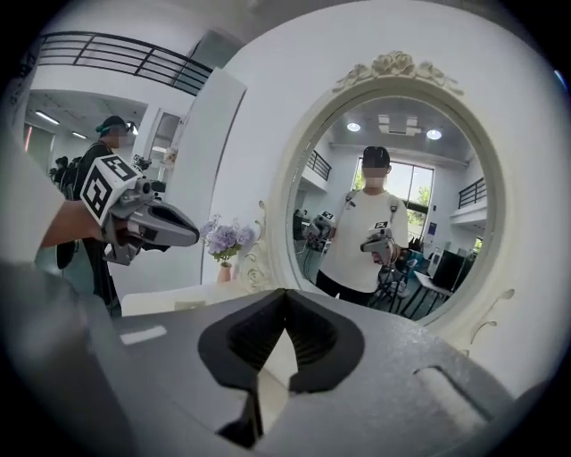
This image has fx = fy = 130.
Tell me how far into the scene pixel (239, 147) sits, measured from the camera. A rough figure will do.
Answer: Roughly 579 millimetres.
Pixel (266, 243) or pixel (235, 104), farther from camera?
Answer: Pixel (235, 104).
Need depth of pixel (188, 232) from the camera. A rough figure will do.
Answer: Roughly 174 millimetres.
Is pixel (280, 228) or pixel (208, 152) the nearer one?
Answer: Pixel (280, 228).
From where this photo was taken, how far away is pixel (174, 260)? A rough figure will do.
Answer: Roughly 697 millimetres.
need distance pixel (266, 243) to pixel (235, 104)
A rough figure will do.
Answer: Roughly 896 millimetres.
